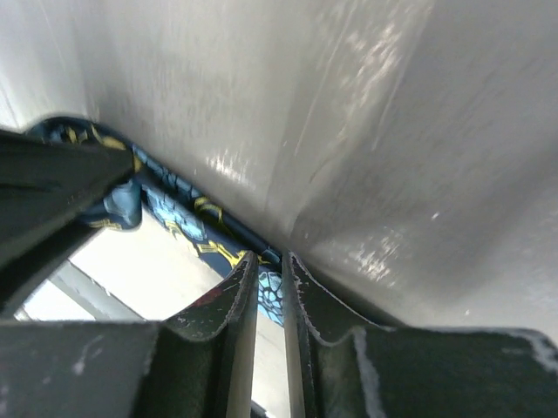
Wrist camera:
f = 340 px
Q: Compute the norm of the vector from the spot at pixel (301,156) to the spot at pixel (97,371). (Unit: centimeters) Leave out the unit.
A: 9.6
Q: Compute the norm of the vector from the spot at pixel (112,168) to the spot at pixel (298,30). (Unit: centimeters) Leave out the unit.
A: 10.7
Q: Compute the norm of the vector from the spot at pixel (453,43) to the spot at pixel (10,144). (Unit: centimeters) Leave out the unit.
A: 16.7
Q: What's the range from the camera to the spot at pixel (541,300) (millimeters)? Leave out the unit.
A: 103
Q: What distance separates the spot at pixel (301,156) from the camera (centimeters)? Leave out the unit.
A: 11.8
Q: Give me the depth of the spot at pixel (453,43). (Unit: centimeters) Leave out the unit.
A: 7.6
